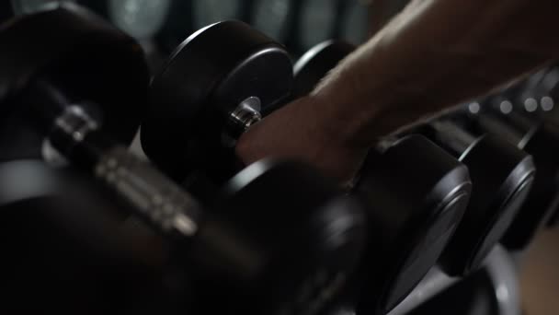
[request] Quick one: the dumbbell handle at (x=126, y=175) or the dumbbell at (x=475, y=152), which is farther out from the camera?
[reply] dumbbell
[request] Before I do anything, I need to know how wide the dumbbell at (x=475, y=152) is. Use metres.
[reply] 0.127
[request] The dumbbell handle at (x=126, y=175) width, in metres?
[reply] 0.029
